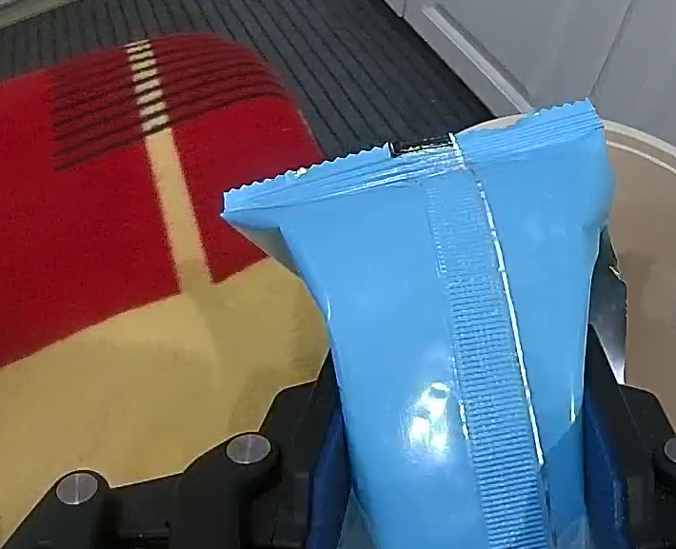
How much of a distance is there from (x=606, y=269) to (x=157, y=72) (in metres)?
0.23

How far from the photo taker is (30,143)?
9.27 inches

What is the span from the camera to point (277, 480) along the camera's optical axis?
80 millimetres

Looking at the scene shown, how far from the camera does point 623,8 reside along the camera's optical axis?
1.885ft

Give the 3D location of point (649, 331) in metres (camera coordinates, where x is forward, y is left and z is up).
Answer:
(0.429, -0.250, -0.052)

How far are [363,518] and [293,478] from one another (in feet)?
0.08

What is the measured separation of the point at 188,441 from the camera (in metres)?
0.17

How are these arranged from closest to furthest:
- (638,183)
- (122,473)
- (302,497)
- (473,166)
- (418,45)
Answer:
(302,497) → (473,166) → (122,473) → (638,183) → (418,45)

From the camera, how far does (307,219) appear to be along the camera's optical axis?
10.6 centimetres

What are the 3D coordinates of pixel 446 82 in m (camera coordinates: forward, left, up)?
(1.000, -0.188, 0.345)

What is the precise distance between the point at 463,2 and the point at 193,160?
0.78 metres

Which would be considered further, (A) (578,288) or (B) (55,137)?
(B) (55,137)

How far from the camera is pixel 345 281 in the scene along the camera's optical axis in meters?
0.10

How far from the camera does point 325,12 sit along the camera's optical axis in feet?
3.67

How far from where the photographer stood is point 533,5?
0.71 m

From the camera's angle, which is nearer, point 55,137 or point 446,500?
point 446,500

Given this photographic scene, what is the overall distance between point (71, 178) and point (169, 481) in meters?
0.18

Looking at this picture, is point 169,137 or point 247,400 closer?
point 247,400

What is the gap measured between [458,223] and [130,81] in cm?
21.5

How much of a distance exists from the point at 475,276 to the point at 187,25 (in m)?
1.17

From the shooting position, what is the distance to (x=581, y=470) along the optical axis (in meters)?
0.09

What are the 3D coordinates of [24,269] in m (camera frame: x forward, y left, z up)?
(0.203, 0.122, -0.002)

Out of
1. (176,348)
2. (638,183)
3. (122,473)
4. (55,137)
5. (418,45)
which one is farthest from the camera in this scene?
(418,45)
